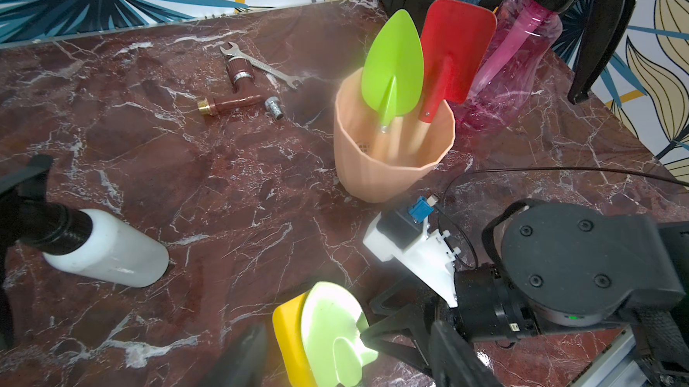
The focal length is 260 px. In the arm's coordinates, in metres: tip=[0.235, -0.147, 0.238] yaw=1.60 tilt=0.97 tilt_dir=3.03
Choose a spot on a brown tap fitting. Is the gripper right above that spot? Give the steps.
Brown tap fitting: at (247, 95)
Where the gripper would land: (308, 333)
Gap right in the image ≈ -0.108 m
Gap up in the image ≈ 0.295 m
Image right, in the arm's axes = (cos(yaw), sin(yaw)) = (cos(1.60), sin(1.60)) = (-0.029, 1.000)
Image up, in the arm's axes = (-sin(yaw), cos(yaw)) = (-1.000, -0.029)
Move = gap right * image right + gap up * image up = -0.108 * (-0.029, 1.000) + 0.295 * (-1.000, -0.029) = (-0.292, -0.117) m
Target = tip + move = (0.235, -0.147) + (-0.292, -0.117) = (-0.057, -0.264) m
Length of the move = sqrt((-0.292)^2 + (-0.117)^2) = 0.315 m
Lined up (within 0.02 m)? 0.315 >= 0.02, so no
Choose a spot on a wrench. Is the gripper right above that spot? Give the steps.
Wrench: at (297, 81)
Where the gripper would land: (308, 333)
Gap right in the image ≈ -0.040 m
Gap up in the image ≈ 0.354 m
Image right, in the arm's axes = (cos(yaw), sin(yaw)) = (cos(1.60), sin(1.60)) = (-0.029, 1.000)
Image up, in the arm's axes = (-sin(yaw), cos(yaw)) = (-1.000, -0.029)
Move = gap right * image right + gap up * image up = -0.040 * (-0.029, 1.000) + 0.354 * (-1.000, -0.029) = (-0.353, -0.050) m
Target = tip + move = (0.235, -0.147) + (-0.353, -0.050) = (-0.118, -0.197) m
Length of the move = sqrt((-0.353)^2 + (-0.050)^2) = 0.357 m
Lined up (within 0.02 m)? 0.357 >= 0.02, so no
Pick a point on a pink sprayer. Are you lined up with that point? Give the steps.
Pink sprayer: at (530, 25)
Where the gripper would land: (308, 333)
Gap right in the image ≈ 0.239 m
Gap up in the image ≈ 0.311 m
Image right, in the arm's axes = (cos(yaw), sin(yaw)) = (cos(1.60), sin(1.60)) = (-0.029, 1.000)
Image up, in the arm's axes = (-sin(yaw), cos(yaw)) = (-1.000, -0.029)
Move = gap right * image right + gap up * image up = 0.239 * (-0.029, 1.000) + 0.311 * (-1.000, -0.029) = (-0.318, 0.230) m
Target = tip + move = (0.235, -0.147) + (-0.318, 0.230) = (-0.083, 0.083) m
Length of the move = sqrt((-0.318)^2 + 0.230^2) = 0.392 m
Lined up (within 0.02 m)? 0.392 >= 0.02, so no
